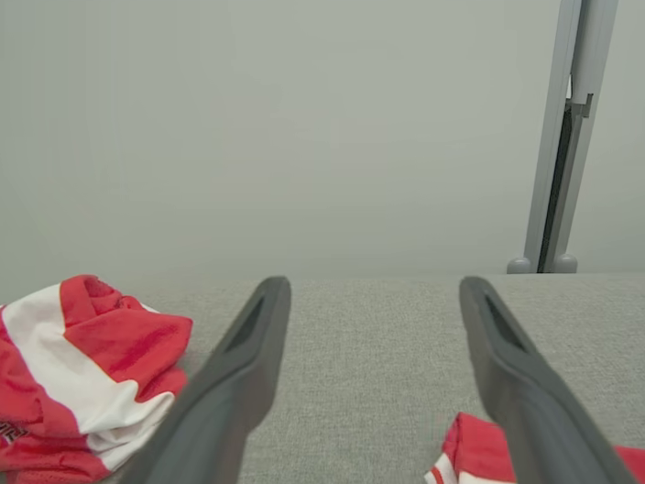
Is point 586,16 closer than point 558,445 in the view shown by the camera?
No

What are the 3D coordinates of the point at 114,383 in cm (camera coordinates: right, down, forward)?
(-11.9, 8.2, 26.5)

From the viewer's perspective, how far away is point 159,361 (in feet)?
0.934

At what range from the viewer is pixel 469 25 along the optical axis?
618 millimetres

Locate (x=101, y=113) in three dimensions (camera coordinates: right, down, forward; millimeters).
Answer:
(-328, -192, 738)

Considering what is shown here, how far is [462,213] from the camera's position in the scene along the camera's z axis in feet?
2.347

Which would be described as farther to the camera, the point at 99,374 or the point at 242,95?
the point at 242,95

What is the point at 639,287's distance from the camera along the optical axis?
0.383 metres

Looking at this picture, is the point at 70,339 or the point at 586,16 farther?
the point at 586,16

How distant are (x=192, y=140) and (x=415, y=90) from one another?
34.7 cm

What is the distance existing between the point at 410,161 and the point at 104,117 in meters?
0.470

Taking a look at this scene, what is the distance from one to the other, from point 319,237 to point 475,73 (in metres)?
0.350

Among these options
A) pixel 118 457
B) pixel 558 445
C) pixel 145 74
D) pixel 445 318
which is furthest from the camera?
pixel 145 74

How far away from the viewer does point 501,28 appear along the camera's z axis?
612 millimetres

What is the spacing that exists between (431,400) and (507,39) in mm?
555

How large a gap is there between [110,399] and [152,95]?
1.866 ft

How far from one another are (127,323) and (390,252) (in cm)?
52.4

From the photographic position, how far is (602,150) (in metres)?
0.658

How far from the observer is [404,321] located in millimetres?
356

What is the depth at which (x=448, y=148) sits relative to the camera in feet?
2.236

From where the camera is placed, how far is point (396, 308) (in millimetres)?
380

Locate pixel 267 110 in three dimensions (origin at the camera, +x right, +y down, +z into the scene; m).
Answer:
(-0.078, -0.195, 0.701)

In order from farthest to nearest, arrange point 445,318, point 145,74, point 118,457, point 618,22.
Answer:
point 145,74 > point 618,22 > point 445,318 > point 118,457
